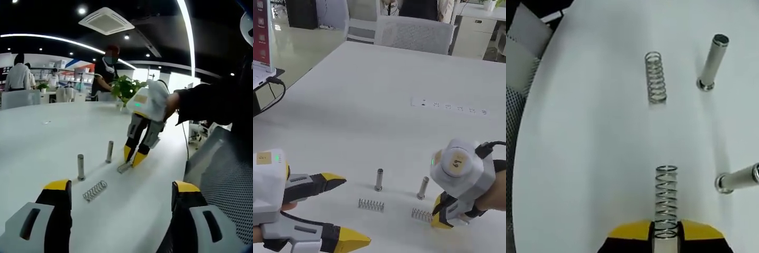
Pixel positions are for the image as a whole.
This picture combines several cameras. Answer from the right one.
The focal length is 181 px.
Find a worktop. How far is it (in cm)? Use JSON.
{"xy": [593, 198], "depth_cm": 12.9}
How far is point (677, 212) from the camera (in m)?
0.126
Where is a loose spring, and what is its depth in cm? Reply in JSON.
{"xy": [654, 76], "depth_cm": 16.1}
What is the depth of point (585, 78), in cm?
16.4
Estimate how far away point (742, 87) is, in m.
0.162
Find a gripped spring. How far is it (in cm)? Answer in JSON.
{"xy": [666, 193], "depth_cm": 12.9}
